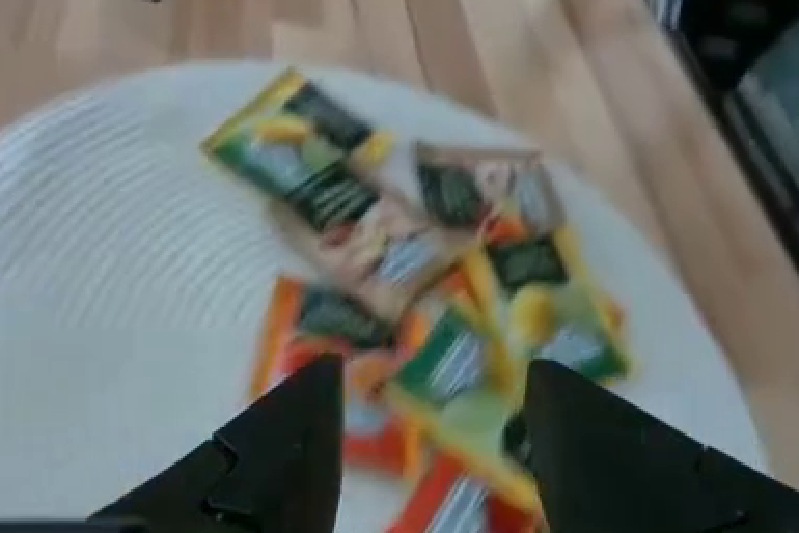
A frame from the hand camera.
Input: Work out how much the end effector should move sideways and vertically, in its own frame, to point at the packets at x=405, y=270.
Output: 0.4 cm to the left, 4.4 cm down.
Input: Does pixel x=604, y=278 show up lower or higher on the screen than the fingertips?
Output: Higher.
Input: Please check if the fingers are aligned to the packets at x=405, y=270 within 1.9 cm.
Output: No.
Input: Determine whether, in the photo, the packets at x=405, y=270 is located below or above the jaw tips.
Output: Above.
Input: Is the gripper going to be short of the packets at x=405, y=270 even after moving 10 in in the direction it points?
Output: No.
